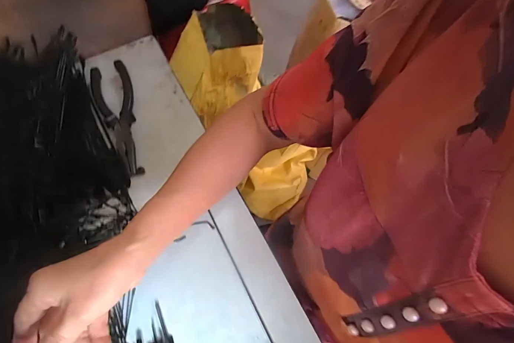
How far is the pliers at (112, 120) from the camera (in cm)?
39.7
